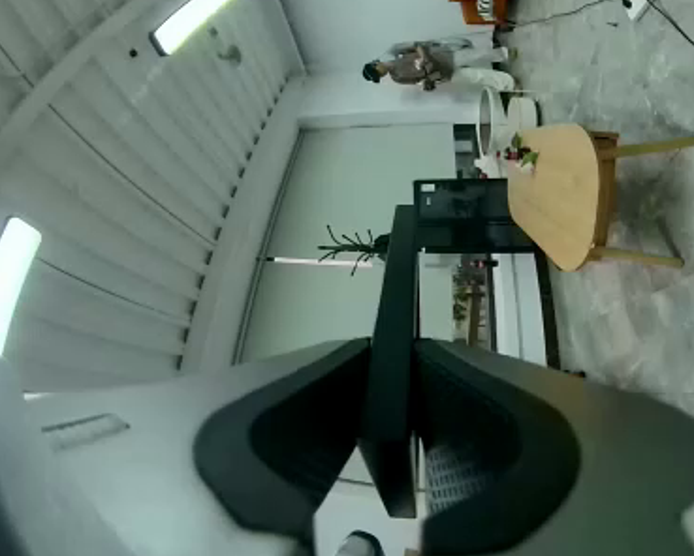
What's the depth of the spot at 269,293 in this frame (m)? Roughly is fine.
roughly 2.8 m
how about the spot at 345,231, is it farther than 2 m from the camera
yep
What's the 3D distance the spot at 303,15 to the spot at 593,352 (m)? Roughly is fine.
roughly 4.4 m
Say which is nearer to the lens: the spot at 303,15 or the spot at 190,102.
the spot at 190,102
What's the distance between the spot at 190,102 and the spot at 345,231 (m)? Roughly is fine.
roughly 1.9 m
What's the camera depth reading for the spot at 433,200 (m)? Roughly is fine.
roughly 2.0 m
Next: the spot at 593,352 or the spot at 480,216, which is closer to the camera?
the spot at 593,352
